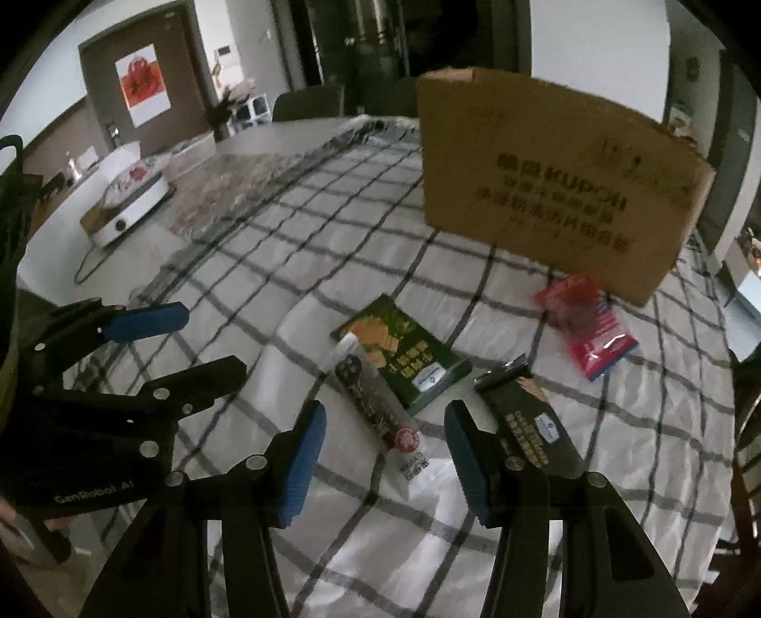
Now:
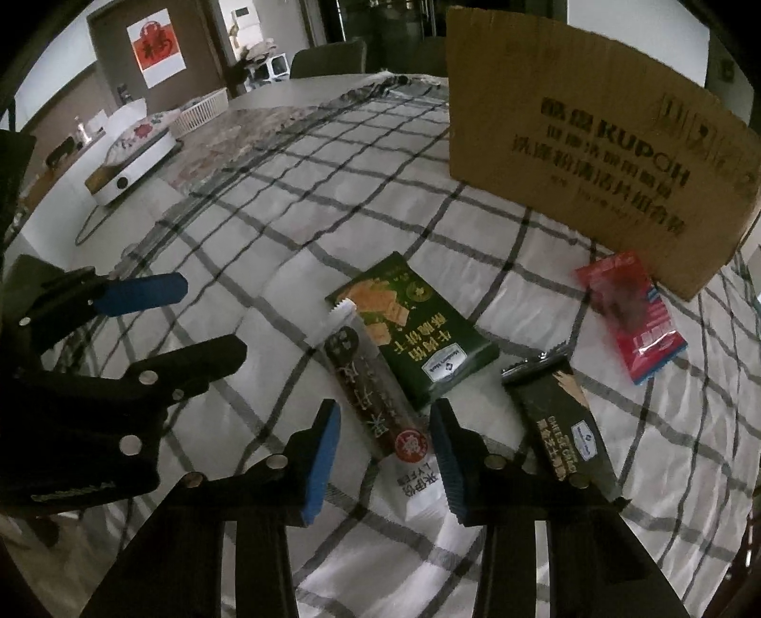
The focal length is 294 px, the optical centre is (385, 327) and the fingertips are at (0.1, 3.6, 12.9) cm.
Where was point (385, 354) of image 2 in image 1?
[383, 374]
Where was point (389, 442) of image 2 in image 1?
[391, 439]
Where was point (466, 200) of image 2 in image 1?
[440, 244]
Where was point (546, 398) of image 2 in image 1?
[511, 398]
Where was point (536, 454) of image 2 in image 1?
[508, 442]
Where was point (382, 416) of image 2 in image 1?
[384, 419]
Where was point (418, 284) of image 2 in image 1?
[404, 318]
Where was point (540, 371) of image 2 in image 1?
[506, 378]
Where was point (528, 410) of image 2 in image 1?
[497, 408]
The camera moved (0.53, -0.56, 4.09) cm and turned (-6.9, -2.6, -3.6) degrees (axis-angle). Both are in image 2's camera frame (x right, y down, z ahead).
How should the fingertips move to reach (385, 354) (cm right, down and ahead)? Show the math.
Same point in image 1: (383, 374)
Lens distortion: small
With the camera's turn undone = (383, 374) rotated by (6.9, 2.6, 3.6) degrees = (394, 338)
Shift in y = 338 - 354 = -16 px
Pixels from centre = 338 - 327 = 11 px
Depth = (focal length * move down - pixels from centre * move ahead) / shift = (294 * (-0.56) - 11 * 4.09) / (-16) = (-164.64 - 44.99) / (-16) = -209.63 / (-16) = 13.1 cm
Right of the camera = (x - centre x) * depth / focal length = (385 - 385) * 13.1 / 294 = 0.0 cm
Down from the camera = (y - centre y) * depth / focal length = (354 - 327) * 13.1 / 294 = 1.2 cm
Offset = (right, down, depth) - fingertips = (0.0, 1.2, 13.1) - (0.1, 3.6, 12.9) = (-0.1, -2.4, 0.2) cm
Between the fingers? no
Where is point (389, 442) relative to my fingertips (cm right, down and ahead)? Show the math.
Same point in image 1: (391, 439)
Lens distortion: small
With the camera's turn undone = (391, 439) rotated by (6.9, 2.6, 3.6) degrees = (398, 401)
Shift in y = 401 - 442 = -41 px
Pixels from centre = 401 - 327 = 74 px
Depth = (focal length * move down - pixels from centre * move ahead) / shift = (294 * (-0.56) - 74 * 4.09) / (-41) = (-164.64 - 302.66) / (-41) = -467.3 / (-41) = 11.4 cm
Right of the camera ~ 0.2 cm
Down from the camera ~ 4.7 cm
Offset = (right, down, depth) - fingertips = (0.2, 4.7, 11.4) - (0.1, 3.6, 12.9) = (0.1, 1.1, -1.5) cm
Between the fingers? yes
